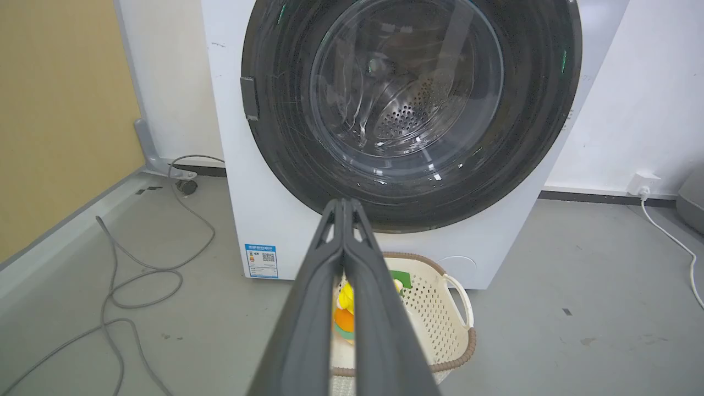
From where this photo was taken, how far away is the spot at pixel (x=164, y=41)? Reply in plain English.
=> Looks like 858 mm.
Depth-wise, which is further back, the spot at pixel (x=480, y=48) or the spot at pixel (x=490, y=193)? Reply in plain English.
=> The spot at pixel (x=490, y=193) is further.
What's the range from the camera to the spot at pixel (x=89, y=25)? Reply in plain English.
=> About 723 mm from the camera.
